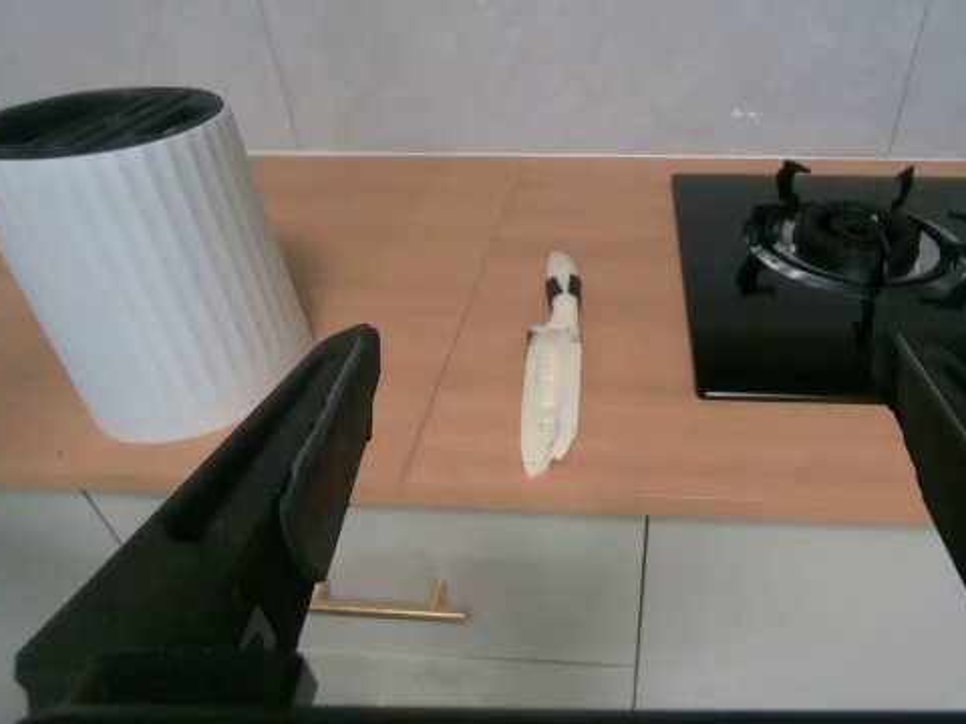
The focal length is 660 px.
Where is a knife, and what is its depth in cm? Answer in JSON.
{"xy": [552, 363], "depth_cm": 49.8}
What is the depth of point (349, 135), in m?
0.887
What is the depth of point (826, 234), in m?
0.623
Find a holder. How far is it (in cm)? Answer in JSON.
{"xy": [133, 262], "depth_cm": 37.0}
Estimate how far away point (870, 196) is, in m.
0.720
